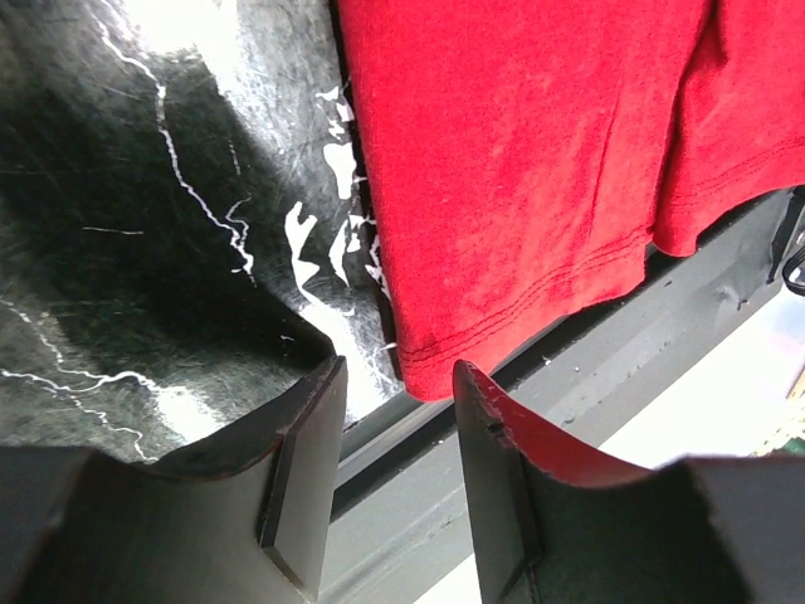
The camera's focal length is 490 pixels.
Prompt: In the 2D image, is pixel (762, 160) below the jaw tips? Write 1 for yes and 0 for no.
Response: 0.

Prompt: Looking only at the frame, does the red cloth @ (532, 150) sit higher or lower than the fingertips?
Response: Higher.

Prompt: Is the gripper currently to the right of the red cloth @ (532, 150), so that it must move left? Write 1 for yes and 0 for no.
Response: 0

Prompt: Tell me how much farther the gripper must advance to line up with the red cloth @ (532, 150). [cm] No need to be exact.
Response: 5 cm.

